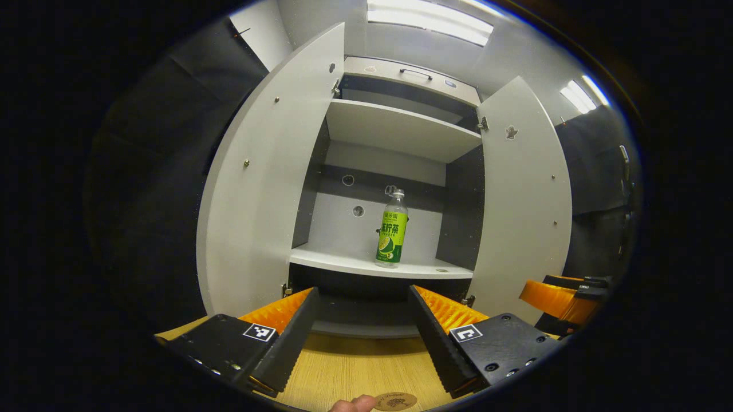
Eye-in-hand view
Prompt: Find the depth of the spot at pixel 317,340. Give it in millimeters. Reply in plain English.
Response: The distance between the lens and the spot at pixel 317,340 is 421 millimeters.

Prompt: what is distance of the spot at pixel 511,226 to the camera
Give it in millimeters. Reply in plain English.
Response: The camera is separated from the spot at pixel 511,226 by 313 millimeters.

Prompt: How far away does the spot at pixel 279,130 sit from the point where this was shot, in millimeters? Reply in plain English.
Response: From where the picture was taken, the spot at pixel 279,130 is about 180 millimeters away.

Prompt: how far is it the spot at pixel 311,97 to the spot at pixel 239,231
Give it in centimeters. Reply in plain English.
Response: From the spot at pixel 311,97 to the spot at pixel 239,231 it is 26.3 centimeters.

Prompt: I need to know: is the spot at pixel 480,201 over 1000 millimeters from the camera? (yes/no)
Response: No

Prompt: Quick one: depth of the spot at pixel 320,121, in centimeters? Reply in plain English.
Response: From where the picture was taken, the spot at pixel 320,121 is about 36.8 centimeters away.

